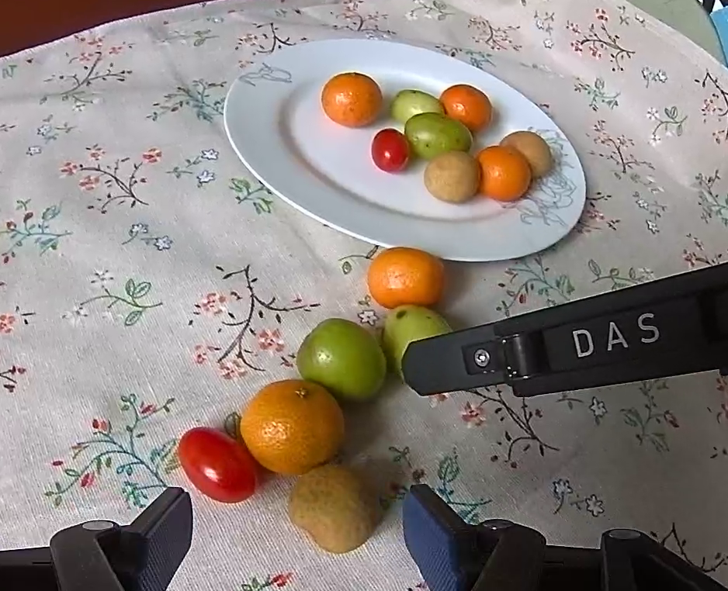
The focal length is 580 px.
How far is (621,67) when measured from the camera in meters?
0.398

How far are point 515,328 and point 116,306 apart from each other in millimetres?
168

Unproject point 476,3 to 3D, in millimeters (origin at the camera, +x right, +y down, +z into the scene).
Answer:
(106, -262, 466)

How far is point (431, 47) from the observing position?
393mm

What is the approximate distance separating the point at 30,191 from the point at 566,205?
11.04 inches

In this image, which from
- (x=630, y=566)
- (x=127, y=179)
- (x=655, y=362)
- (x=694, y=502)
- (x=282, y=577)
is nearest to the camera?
(x=630, y=566)

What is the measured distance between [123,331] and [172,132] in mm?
131

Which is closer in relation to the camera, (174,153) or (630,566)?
(630,566)

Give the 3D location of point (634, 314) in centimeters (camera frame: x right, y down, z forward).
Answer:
(5.4, 0.3, 10.6)

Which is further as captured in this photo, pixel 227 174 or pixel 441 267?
pixel 227 174

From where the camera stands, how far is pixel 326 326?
20.9 centimetres

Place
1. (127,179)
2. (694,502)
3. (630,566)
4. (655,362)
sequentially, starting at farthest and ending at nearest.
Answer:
(127,179) > (694,502) > (655,362) > (630,566)

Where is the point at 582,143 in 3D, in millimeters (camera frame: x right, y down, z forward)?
(152, -107, 372)

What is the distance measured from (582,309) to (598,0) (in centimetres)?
36.8

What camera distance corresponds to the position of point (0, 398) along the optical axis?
190 mm

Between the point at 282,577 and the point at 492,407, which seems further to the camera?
the point at 492,407

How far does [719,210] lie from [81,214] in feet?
1.346

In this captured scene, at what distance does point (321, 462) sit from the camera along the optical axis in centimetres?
18.6

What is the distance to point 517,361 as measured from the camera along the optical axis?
0.131 metres

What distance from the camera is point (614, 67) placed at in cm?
40.3

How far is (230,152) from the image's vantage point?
0.961ft

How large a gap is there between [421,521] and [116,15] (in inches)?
15.28

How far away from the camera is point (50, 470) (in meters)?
0.176
